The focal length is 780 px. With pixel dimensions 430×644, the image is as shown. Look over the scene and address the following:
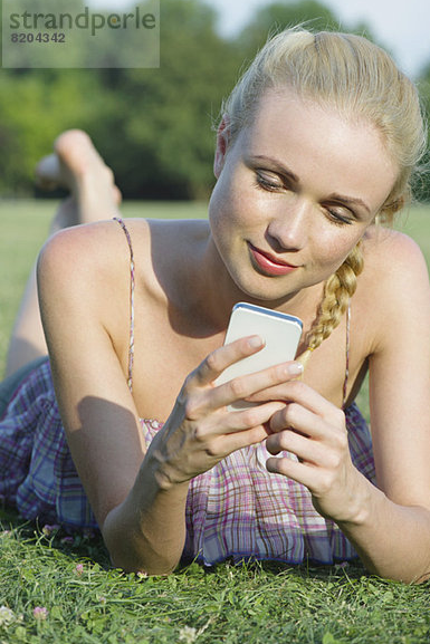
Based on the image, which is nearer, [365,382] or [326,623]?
[326,623]

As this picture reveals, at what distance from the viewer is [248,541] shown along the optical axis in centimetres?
291

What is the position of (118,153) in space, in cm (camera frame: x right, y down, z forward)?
(-778, -1365, 6293)

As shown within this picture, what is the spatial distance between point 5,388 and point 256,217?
2.44m

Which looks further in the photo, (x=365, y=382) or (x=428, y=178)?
(x=365, y=382)

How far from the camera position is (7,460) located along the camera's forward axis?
149 inches

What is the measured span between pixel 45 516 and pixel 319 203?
1.89 metres

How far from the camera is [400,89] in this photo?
261cm

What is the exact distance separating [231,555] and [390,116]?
5.46 feet

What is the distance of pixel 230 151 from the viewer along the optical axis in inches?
105

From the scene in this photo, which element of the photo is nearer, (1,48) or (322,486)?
(322,486)

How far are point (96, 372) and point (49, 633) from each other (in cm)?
93

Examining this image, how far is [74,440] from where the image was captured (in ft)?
9.15

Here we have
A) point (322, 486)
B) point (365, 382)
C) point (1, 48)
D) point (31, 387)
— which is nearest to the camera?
point (322, 486)

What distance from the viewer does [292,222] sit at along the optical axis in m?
2.41

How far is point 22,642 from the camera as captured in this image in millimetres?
2117

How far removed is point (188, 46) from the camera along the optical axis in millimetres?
64511

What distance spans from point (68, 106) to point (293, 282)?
2692 inches

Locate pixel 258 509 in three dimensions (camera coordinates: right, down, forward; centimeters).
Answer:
(17, 73, 303)

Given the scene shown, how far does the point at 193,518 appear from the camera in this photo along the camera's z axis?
9.70 ft

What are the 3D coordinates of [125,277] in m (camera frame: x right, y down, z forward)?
(-0.35, -0.18, 3.06)

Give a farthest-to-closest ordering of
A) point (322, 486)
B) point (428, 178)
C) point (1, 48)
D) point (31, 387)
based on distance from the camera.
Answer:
point (1, 48) > point (31, 387) > point (428, 178) > point (322, 486)

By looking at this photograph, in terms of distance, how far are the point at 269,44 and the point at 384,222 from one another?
794mm
